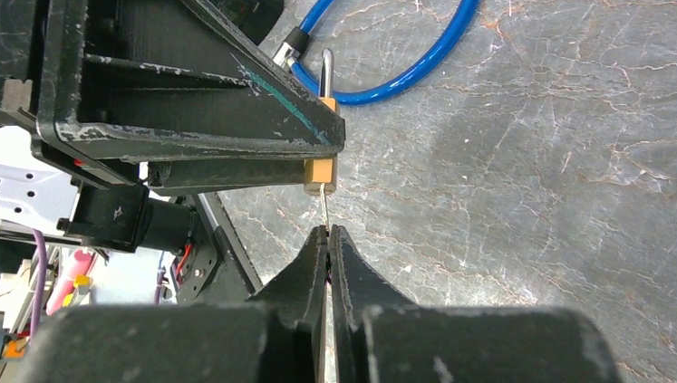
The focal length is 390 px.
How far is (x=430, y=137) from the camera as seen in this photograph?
0.289 meters

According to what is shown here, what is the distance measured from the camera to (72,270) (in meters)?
0.821

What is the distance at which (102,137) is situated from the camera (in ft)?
0.347

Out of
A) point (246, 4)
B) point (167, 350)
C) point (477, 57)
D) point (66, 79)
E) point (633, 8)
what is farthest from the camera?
point (246, 4)

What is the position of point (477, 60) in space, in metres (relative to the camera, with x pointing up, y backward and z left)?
(0.094, -0.278, -0.099)

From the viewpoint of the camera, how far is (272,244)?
1.286ft

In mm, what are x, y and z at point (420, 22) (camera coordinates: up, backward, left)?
(142, -327, -69)

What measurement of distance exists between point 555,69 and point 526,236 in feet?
0.341

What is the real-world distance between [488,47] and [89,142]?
0.257 meters

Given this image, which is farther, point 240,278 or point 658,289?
point 240,278

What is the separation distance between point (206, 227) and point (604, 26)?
43.5 centimetres

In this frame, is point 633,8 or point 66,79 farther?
point 633,8

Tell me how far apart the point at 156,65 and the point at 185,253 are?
421 millimetres

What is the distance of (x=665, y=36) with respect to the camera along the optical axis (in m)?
0.201

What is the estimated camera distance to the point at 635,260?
0.186m

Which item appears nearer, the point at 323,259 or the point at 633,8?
the point at 323,259

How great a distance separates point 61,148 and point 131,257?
62.8 centimetres

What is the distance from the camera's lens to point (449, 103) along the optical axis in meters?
0.284

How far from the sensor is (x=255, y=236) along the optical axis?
418 millimetres

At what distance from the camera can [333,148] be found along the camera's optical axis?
13.1 cm

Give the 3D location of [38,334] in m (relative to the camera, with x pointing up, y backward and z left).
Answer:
(-0.012, -0.033, 0.026)

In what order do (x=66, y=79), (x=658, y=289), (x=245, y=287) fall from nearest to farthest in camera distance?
(x=66, y=79)
(x=658, y=289)
(x=245, y=287)
